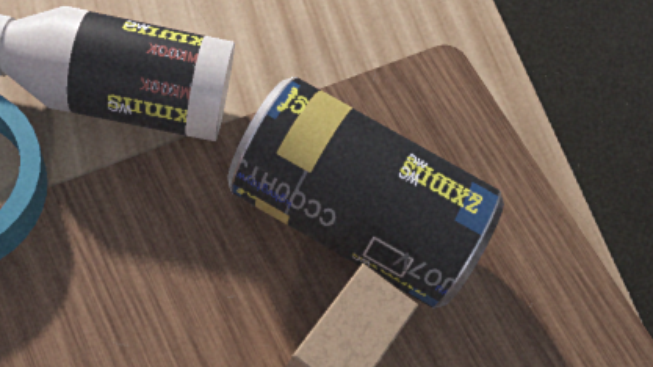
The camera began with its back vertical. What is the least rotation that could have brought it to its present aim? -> 62 deg
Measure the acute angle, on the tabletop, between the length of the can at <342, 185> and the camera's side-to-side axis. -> 28 deg
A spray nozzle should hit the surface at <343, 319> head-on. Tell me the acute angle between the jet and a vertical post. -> 0 deg
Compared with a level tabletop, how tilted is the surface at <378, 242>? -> 60 deg
